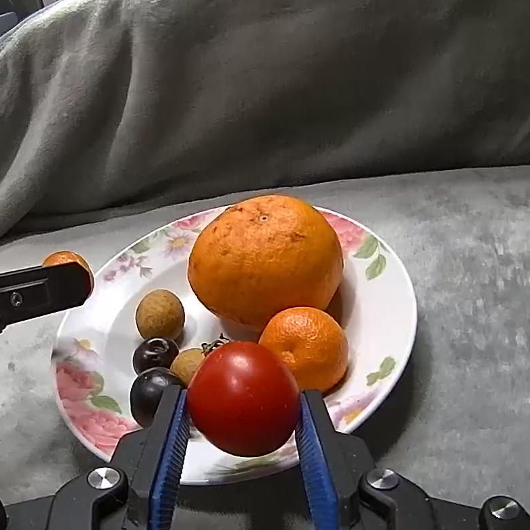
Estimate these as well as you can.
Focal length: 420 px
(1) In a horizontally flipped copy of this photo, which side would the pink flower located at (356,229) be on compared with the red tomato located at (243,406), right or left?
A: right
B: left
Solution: B
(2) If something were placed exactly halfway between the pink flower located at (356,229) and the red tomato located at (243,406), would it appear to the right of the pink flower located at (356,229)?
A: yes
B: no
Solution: B
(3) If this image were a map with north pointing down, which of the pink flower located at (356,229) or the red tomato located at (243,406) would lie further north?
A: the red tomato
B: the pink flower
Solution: A
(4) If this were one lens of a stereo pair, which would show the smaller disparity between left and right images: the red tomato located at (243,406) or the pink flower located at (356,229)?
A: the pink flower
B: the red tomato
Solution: A
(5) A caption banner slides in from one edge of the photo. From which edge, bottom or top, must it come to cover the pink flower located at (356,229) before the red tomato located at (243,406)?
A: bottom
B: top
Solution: B
